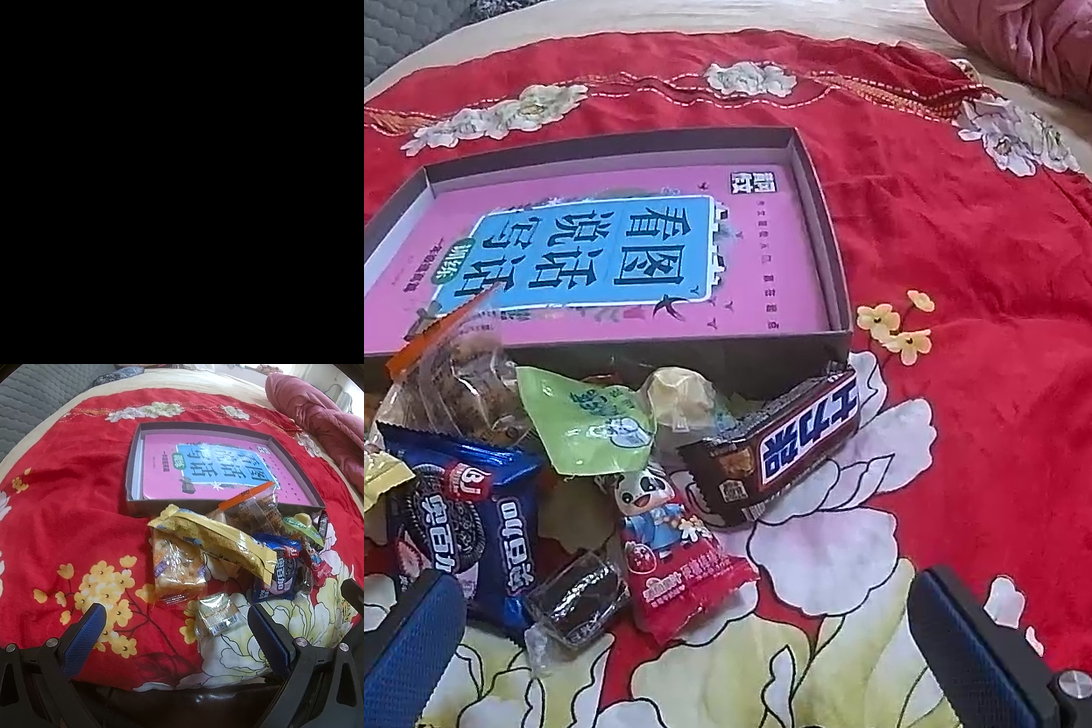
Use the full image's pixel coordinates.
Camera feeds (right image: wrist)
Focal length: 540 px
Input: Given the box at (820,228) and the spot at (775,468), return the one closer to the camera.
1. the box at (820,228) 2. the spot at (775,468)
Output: 2
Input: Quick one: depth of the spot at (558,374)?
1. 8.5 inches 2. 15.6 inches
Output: 1
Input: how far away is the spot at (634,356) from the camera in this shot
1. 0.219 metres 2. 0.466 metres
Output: 1
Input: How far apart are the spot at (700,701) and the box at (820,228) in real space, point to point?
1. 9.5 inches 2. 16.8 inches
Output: 1
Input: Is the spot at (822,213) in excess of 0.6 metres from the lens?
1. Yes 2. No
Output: 2
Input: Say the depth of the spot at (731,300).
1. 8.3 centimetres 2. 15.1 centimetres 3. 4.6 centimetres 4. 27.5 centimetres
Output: 4
